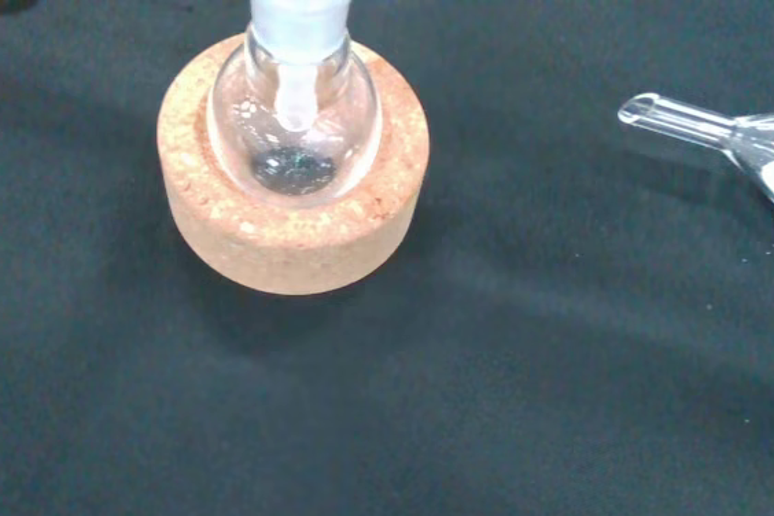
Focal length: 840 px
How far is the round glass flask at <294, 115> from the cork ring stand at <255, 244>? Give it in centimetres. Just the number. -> 3.6
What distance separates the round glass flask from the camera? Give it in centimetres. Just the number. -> 22.5
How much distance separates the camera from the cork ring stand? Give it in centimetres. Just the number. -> 22.9
